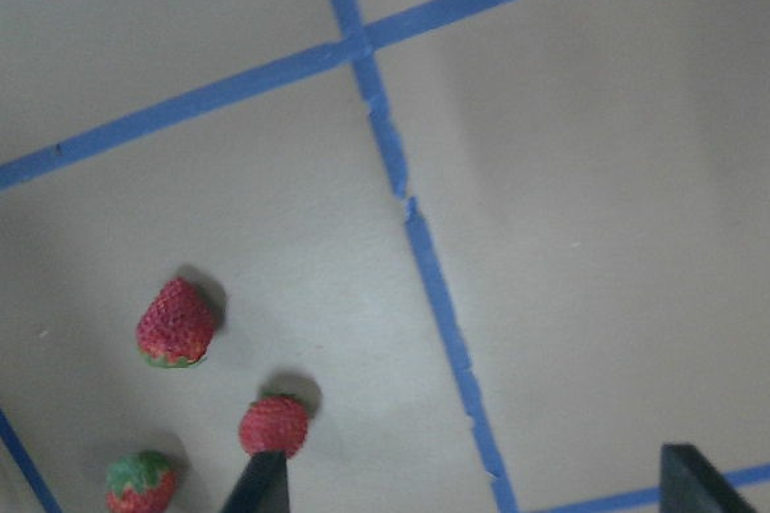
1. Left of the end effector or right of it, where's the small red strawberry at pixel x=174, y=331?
left
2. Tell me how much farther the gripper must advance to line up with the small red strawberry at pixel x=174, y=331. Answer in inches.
3.7
